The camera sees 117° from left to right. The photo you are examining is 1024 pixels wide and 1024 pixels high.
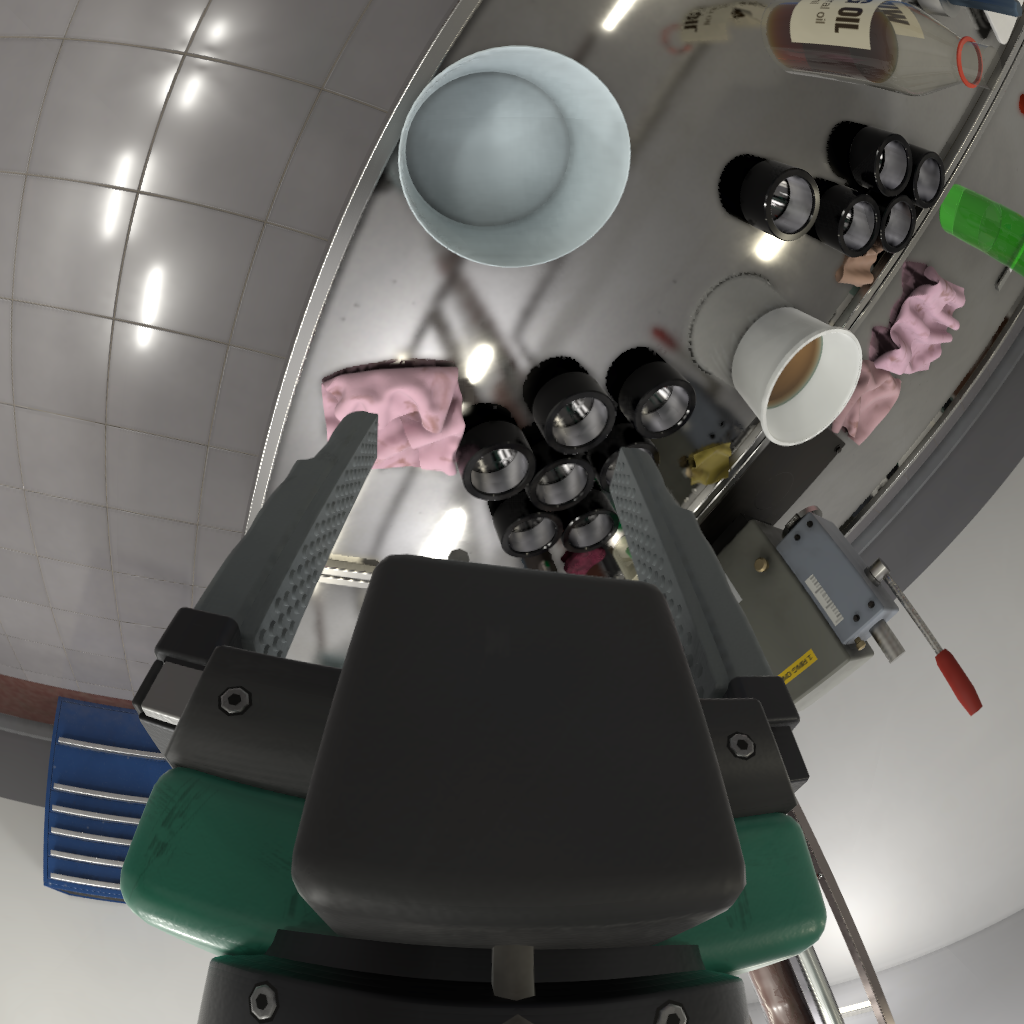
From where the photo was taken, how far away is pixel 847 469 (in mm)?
693

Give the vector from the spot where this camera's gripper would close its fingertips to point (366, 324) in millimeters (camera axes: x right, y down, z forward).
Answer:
(-103, -119, 178)

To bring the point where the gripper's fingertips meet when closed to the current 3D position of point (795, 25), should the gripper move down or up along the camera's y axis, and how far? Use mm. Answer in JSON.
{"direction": "up", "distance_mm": 328}

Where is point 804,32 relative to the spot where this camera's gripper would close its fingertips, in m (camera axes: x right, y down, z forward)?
(0.211, -0.317, 0.026)

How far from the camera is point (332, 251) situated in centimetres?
28.9

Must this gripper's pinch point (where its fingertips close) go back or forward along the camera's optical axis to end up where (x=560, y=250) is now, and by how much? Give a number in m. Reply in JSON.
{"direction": "forward", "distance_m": 0.113}

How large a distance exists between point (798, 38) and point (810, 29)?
1.6 cm

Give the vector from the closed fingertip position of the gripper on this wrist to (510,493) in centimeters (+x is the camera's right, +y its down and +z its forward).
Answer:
(0.3, 0.3, 29.8)

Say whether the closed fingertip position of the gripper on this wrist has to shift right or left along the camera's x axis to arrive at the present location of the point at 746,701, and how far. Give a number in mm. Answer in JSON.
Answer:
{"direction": "right", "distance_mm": 40}

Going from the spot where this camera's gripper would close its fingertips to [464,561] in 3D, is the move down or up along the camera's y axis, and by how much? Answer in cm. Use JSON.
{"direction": "down", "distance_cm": 2.6}

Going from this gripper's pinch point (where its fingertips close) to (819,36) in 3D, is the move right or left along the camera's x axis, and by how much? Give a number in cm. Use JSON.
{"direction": "right", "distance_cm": 21.6}

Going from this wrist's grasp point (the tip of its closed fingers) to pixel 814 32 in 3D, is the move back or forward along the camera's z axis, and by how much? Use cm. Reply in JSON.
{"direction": "forward", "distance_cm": 1.9}

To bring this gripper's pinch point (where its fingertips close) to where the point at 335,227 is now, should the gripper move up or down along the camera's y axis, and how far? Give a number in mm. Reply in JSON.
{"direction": "up", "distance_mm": 171}

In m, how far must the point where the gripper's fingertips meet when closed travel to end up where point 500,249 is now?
0.19

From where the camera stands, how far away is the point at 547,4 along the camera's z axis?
0.677 feet

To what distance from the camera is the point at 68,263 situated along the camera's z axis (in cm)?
70.1

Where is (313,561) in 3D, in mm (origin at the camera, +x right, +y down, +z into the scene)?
(-44, 11, 106)

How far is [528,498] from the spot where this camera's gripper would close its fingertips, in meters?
0.34

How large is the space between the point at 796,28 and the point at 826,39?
0.101 ft
